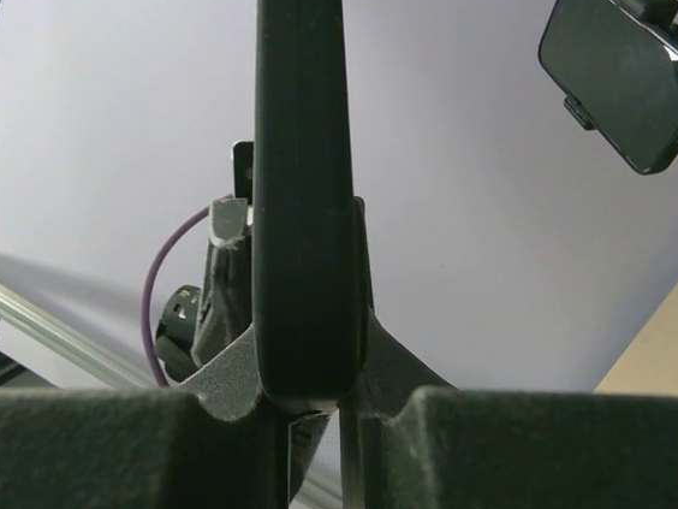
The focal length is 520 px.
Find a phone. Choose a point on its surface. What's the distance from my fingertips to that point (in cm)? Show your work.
Where the fingertips would meet: pixel (316, 296), depth ≈ 15.0 cm
Phone: pixel (640, 87), depth ≈ 31.8 cm
Ahead = object depth - fingertip depth = 31.8 - 15.0 = 16.8 cm
Right of the fingertips ≈ 19.7 cm
Down from the fingertips ≈ -11.1 cm
Straight-line distance = √(ahead² + right² + down²) = √(16.8² + 19.7² + (-11.1)²) = 28.2 cm
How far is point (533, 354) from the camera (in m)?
0.638
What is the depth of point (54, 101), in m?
0.716
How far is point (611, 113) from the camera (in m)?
0.345
